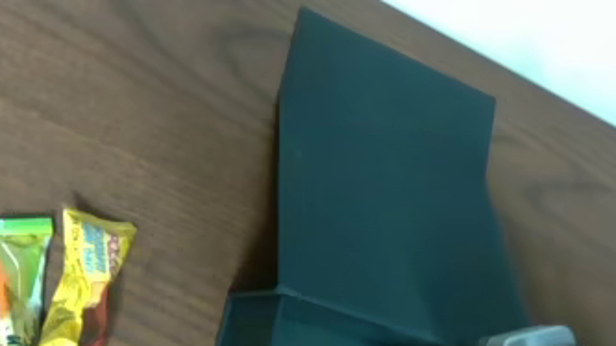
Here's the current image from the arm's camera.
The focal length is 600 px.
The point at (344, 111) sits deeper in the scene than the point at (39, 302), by 5 inches.
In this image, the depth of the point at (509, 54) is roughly 23 inches.
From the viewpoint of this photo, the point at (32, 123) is 15 inches away.
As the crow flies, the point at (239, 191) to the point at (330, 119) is 4 inches.
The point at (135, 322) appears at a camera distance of 15 inches.
